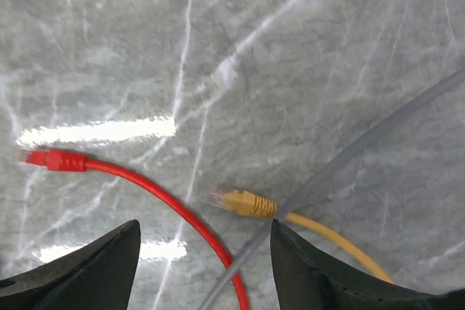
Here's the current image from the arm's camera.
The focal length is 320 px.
> How broad is the small red connector at column 54, row 159 in centimetres? Leave out the unit.
1.3
